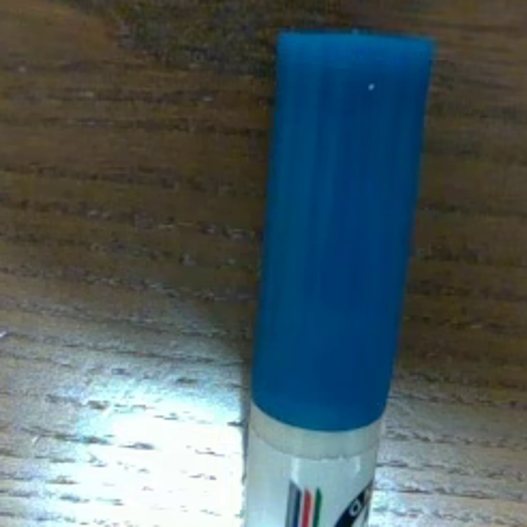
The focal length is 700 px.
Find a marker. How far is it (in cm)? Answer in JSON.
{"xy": [350, 73], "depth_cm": 6.1}
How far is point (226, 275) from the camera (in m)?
0.081
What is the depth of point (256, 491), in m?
0.078
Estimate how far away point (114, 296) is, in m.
0.082
